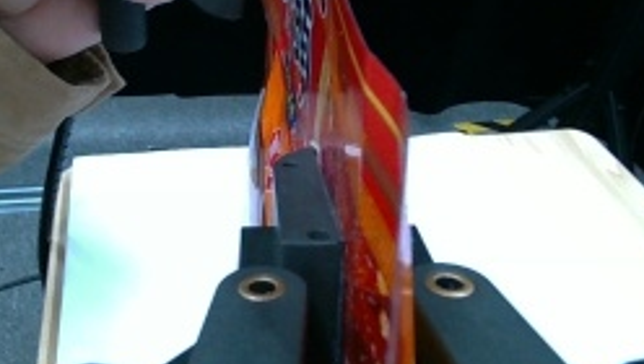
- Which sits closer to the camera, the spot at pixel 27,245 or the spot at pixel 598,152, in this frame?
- the spot at pixel 598,152
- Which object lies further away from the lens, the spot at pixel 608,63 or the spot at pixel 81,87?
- The spot at pixel 608,63 is the more distant one.
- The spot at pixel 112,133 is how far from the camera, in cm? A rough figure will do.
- The camera is 137 cm from the spot at pixel 112,133.
